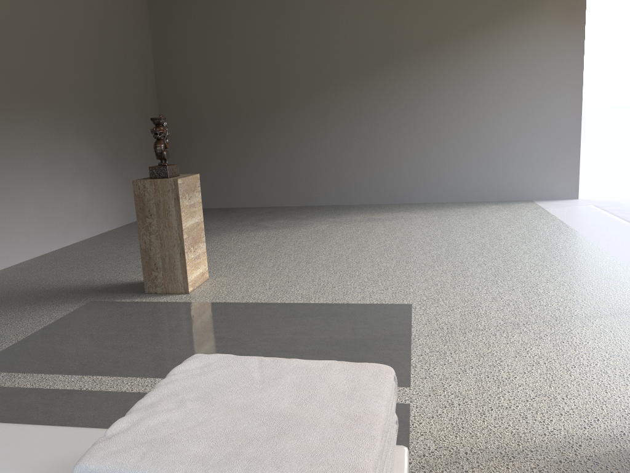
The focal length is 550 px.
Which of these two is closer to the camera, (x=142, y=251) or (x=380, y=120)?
(x=142, y=251)

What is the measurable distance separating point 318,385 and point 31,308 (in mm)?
2990

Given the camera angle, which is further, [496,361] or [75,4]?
[75,4]

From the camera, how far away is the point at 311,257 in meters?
4.07

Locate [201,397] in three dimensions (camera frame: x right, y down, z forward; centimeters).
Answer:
(-14, 21, 69)

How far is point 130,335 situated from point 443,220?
3.40 meters

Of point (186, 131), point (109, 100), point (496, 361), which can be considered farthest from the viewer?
point (186, 131)

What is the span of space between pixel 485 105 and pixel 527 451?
16.8ft

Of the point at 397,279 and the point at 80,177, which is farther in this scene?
the point at 80,177

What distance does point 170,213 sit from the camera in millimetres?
3223

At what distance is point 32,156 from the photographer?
14.9ft

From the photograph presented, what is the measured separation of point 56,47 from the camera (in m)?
4.88

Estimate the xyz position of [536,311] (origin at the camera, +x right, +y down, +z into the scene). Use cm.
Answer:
(110, 40, 271)

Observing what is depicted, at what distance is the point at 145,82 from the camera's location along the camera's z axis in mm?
6471

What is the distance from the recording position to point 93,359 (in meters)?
2.40

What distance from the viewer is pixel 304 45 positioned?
6318 mm

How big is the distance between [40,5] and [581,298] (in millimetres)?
4749

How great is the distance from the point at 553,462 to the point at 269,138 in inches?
217

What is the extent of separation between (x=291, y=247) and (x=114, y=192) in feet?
7.95

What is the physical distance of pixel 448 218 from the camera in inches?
210

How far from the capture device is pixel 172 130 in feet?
22.3

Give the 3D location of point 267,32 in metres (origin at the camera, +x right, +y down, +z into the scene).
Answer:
(-0.55, -2.31, 6.36)

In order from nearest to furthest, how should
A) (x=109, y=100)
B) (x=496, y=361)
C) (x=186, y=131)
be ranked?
(x=496, y=361) → (x=109, y=100) → (x=186, y=131)
